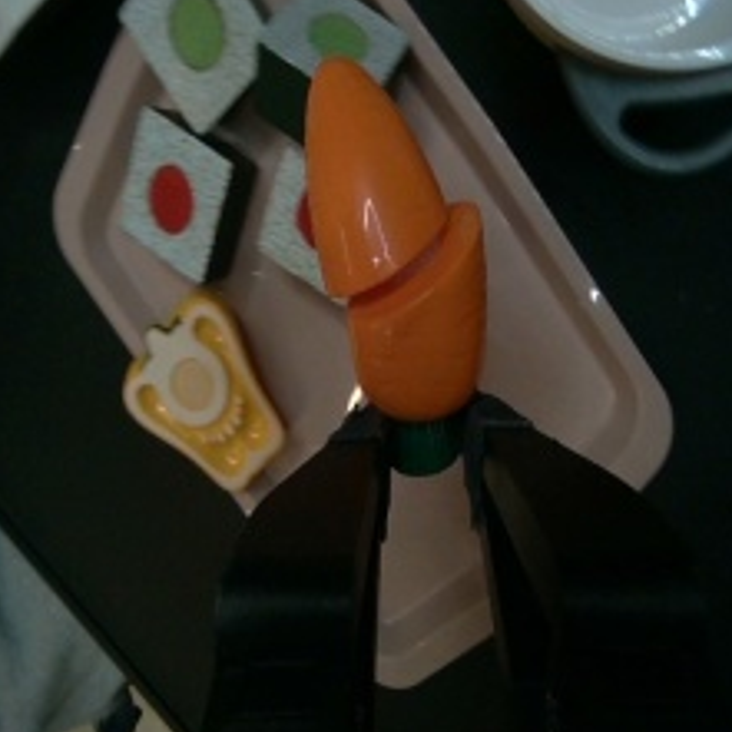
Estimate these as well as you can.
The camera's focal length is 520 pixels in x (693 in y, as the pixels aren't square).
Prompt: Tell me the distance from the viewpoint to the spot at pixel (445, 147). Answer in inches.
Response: 7.1 in

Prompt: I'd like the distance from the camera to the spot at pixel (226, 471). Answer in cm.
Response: 21.2 cm

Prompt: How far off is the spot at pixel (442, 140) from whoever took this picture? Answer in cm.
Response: 18.1 cm

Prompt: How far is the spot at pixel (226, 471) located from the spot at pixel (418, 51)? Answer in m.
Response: 0.139 m

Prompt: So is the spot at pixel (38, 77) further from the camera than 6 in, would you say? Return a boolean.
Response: True

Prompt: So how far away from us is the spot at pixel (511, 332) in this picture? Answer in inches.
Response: 7.5 in

